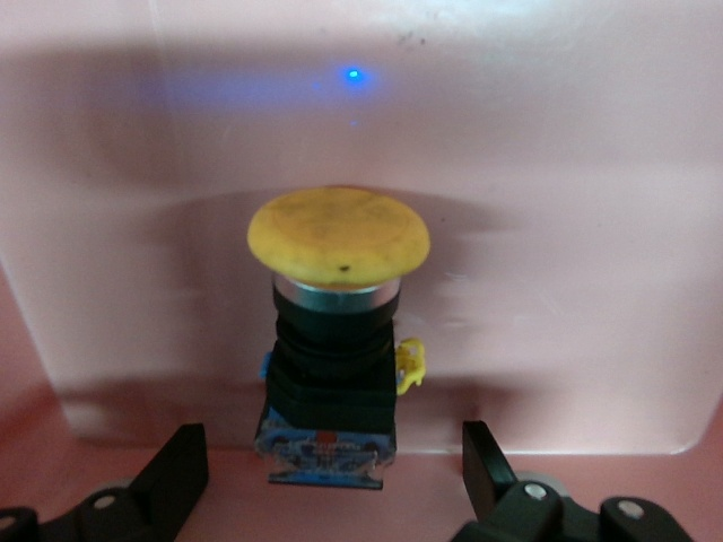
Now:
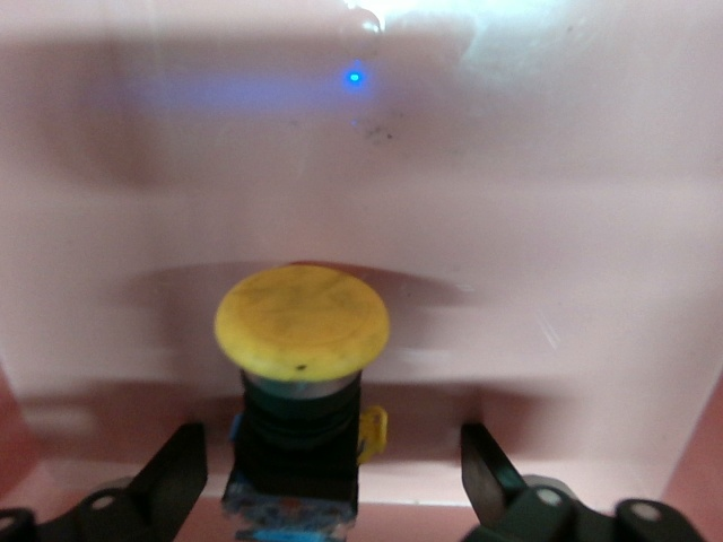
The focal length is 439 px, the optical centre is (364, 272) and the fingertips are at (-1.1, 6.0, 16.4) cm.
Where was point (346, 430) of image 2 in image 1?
[385, 355]
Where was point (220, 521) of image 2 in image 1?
[249, 477]
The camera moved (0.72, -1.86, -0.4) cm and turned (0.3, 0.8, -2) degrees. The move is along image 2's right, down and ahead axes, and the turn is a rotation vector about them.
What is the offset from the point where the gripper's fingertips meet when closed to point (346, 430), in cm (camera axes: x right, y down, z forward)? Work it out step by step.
In image 1: (385, 355)
Lens distortion: small
Without the rotation = (385, 355) rotated by (-0.3, -0.8, 2) degrees = (376, 358)
Disparity in y = 358 - 430 = -72 px
Pixels from centre = 358 - 272 = 86 px
Depth = (focal length * move down - pixels from centre * move ahead) / disparity = (439 * (-1.86) - 86 * (-0.4)) / (-72) = (-816.54 - (-34.4)) / (-72) = -782.14 / (-72) = 10.9 cm
Right of the camera = (x - centre x) * depth / focal length = (346 - 364) * 10.9 / 439 = -0.4 cm
Down from the camera = (y - centre y) * depth / focal length = (430 - 272) * 10.9 / 439 = 3.9 cm
From the fingertips = (right, down, depth) - fingertips = (-0.4, 3.9, 10.9) - (-1.1, 6.0, 16.4) = (0.7, -2.1, -5.5) cm
Between the fingers? no
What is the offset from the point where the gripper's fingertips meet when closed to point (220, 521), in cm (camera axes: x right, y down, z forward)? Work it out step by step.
In image 1: (249, 477)
Lens distortion: small
Without the rotation = (249, 477) rotated by (-0.3, -0.8, 2) degrees = (235, 476)
Disparity in y = 476 - 521 = -45 px
Pixels from centre = 476 - 272 = 204 px
Depth = (focal length * move down - pixels from centre * move ahead) / disparity = (439 * (-1.86) - 204 * (-0.4)) / (-45) = (-816.54 - (-81.6)) / (-45) = -734.94 / (-45) = 16.3 cm
Right of the camera = (x - centre x) * depth / focal length = (220 - 364) * 16.3 / 439 = -5.3 cm
Down from the camera = (y - centre y) * depth / focal length = (521 - 272) * 16.3 / 439 = 9.2 cm
From the fingertips = (right, down, depth) - fingertips = (-5.3, 9.2, 16.3) - (-1.1, 6.0, 16.4) = (-4.2, 3.2, -0.1) cm
Between the fingers? no
